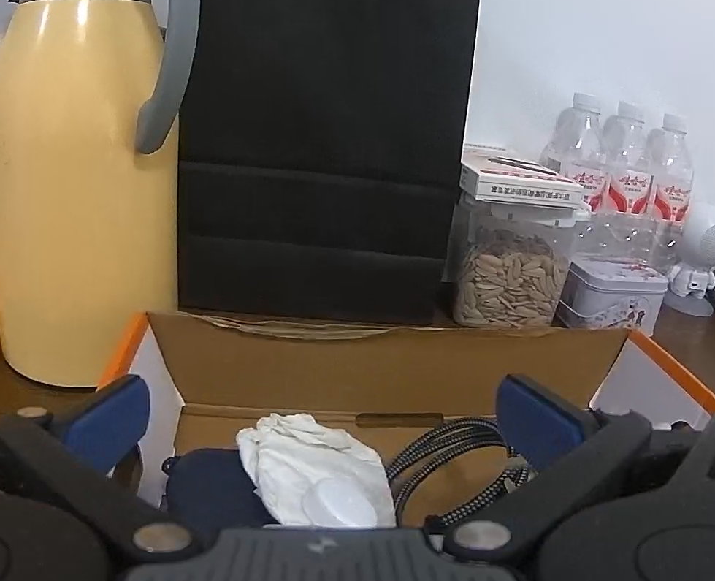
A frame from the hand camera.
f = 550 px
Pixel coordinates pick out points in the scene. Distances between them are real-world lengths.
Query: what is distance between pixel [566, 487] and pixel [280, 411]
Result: About 28 cm
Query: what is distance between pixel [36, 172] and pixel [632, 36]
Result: About 60 cm
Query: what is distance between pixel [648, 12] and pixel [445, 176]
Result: About 36 cm
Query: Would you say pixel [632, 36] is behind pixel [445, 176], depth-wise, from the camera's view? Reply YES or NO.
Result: YES
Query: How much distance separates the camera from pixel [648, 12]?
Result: About 51 cm
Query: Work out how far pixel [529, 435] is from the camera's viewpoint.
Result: About 12 cm
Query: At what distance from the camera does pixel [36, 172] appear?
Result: About 27 cm
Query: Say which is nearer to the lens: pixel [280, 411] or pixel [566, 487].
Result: Pixel [566, 487]
